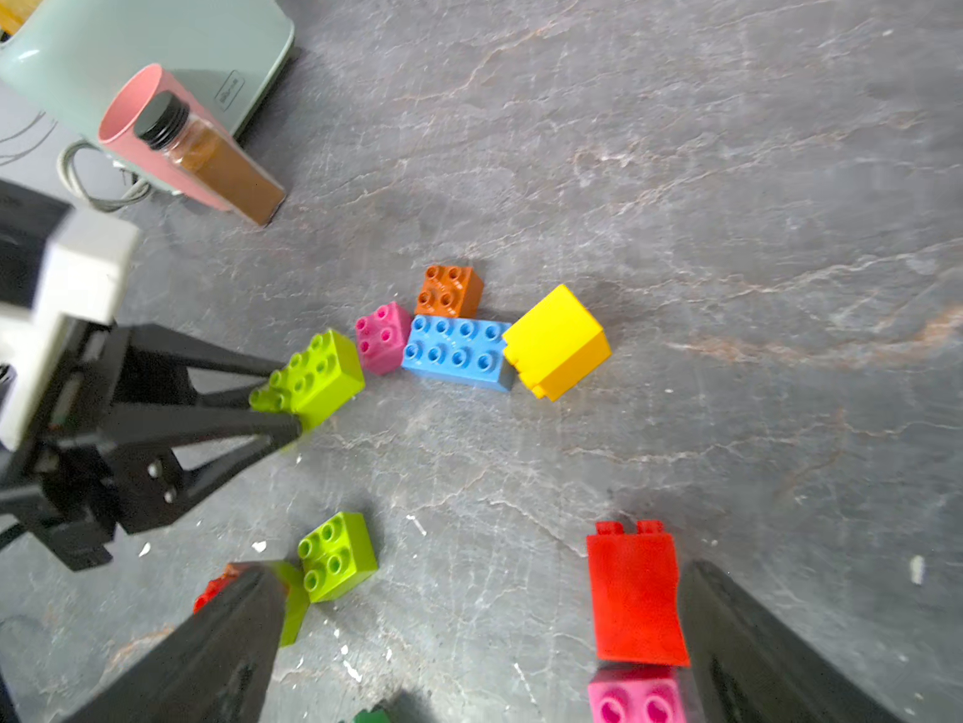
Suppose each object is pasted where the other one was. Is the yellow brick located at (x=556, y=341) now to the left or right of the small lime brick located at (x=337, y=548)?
Left
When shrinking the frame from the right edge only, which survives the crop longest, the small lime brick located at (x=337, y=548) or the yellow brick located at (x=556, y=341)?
The small lime brick
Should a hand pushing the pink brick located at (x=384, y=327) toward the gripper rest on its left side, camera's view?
Yes
